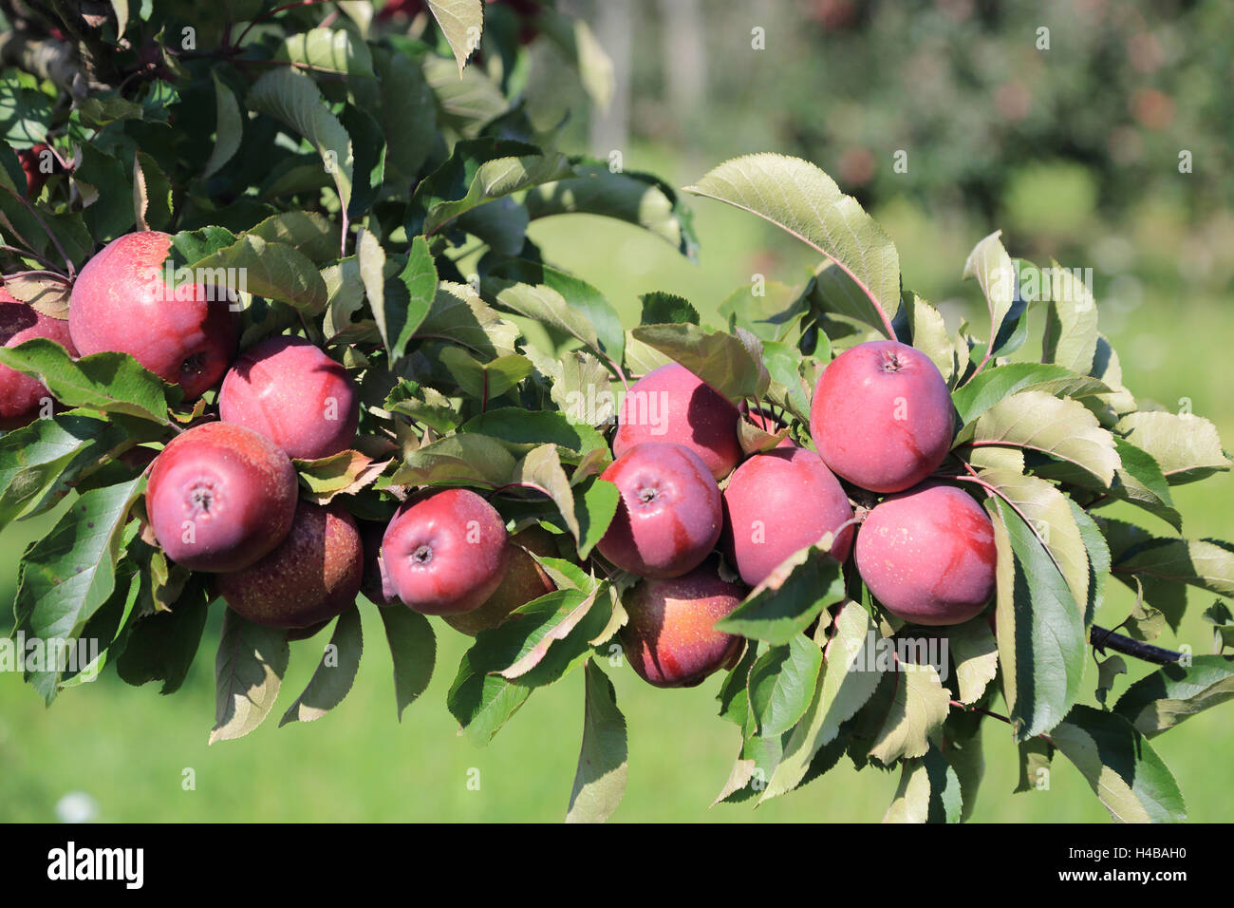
[INFO] estimated depth of the red apple near (881, 416): 29.4 inches
[INFO] range to the point at (405, 642): 32.9 inches
[INFO] distance from the ripe red apple near (152, 314) to the green leaf near (1036, 627): 17.4 inches
[INFO] the point at (289, 599) ↔ the red apple near (881, 416) distance: 11.6 inches
[INFO] distance from camera to the ripe red apple near (152, 314): 29.4 inches
[INFO] 3D distance between the twig near (1131, 646) and the point at (405, 642): 15.2 inches
[INFO] the green leaf near (1036, 627) distance from lens: 29.5 inches
